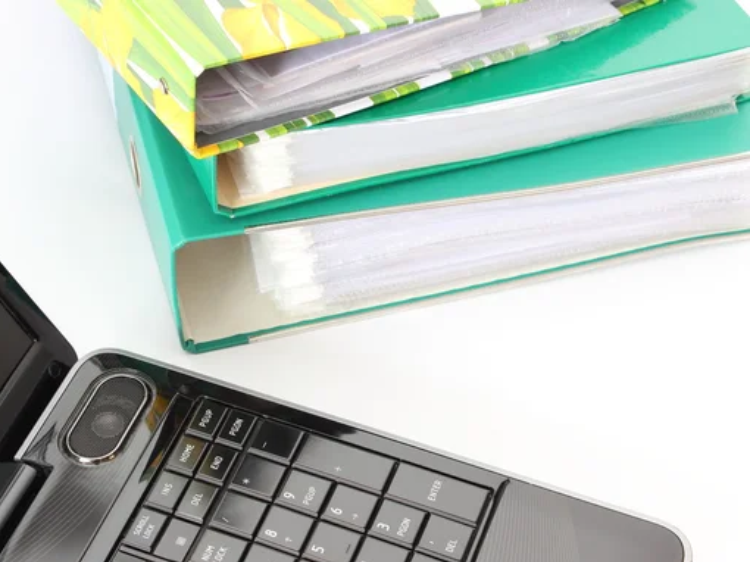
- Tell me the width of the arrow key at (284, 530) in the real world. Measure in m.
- 0.016 m
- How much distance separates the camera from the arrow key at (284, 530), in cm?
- 58.7 cm
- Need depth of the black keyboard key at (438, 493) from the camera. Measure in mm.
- 593 mm
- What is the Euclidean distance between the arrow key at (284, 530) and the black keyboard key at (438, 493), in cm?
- 5.4 cm
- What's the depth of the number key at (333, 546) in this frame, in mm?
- 582 mm
